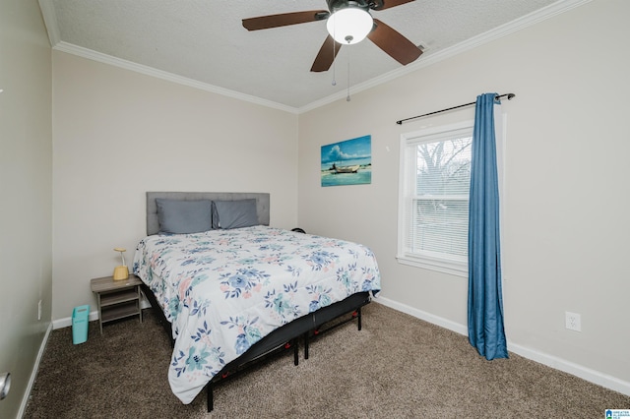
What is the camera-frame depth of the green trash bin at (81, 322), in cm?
227.0
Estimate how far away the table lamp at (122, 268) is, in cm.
267.4
